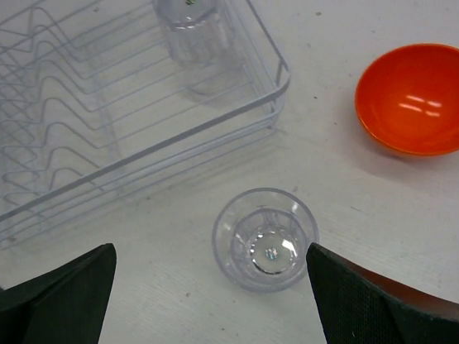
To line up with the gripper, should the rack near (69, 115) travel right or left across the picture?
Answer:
right
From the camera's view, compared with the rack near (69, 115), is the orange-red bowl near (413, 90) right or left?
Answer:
right
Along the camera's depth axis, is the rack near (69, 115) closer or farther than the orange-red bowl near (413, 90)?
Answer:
farther
